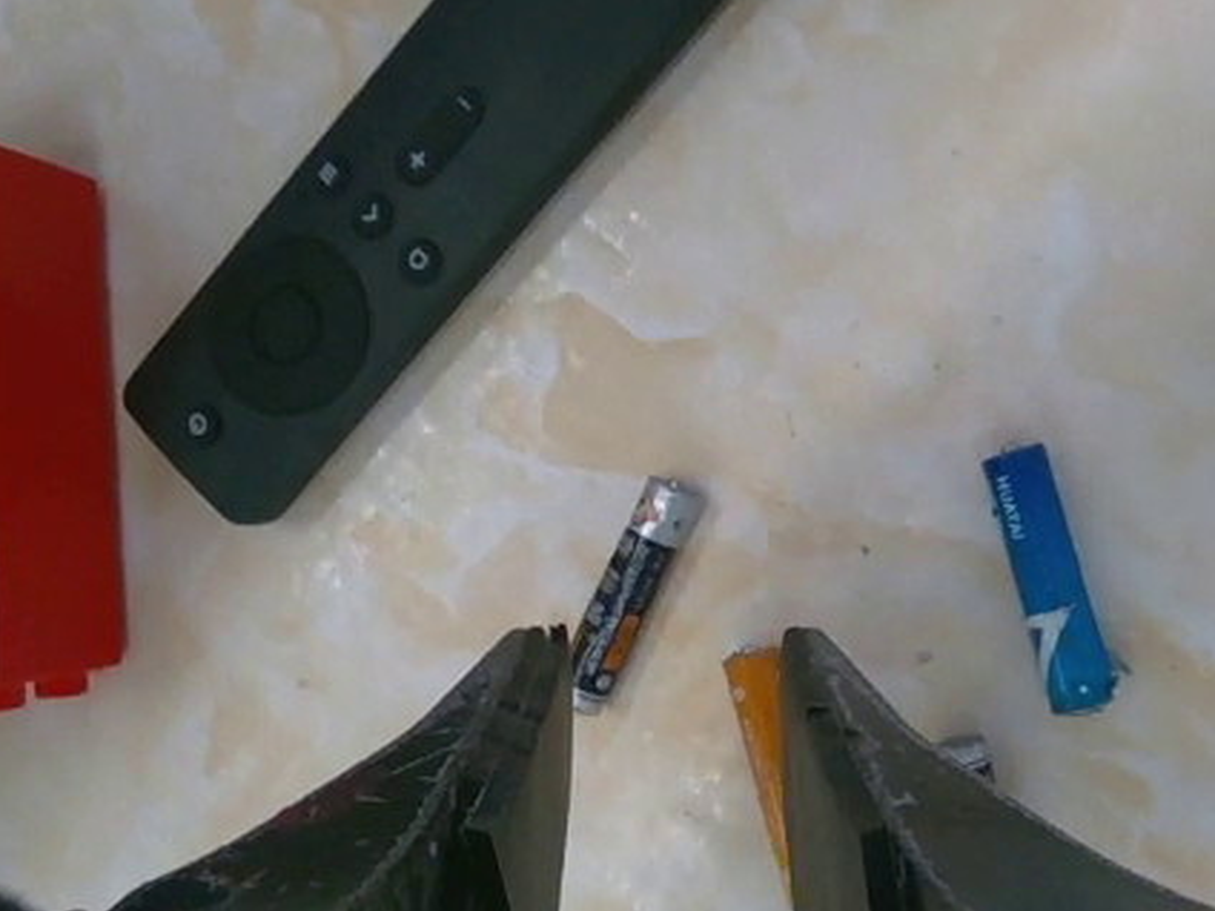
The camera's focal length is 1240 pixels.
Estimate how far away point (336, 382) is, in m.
0.22
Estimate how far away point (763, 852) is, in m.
0.21
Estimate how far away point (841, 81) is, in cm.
21.1
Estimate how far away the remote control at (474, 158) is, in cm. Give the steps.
Physical size: about 3.9 cm
Edges: (376, 73), (538, 214)
Size in pixels = sqrt((538 - 376)^2 + (214 - 73)^2) = 215 px
Depth = focal length * physical size / size in pixels = 1240 * 3.9 / 215 = 22.5 cm
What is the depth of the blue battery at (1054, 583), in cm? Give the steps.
Physical size: about 4.2 cm
Edges: (1013, 452), (1094, 711)
Size in pixels = sqrt((1094 - 1013)^2 + (711 - 452)^2) = 271 px
Depth = focal length * physical size / size in pixels = 1240 * 4.2 / 271 = 19.2 cm
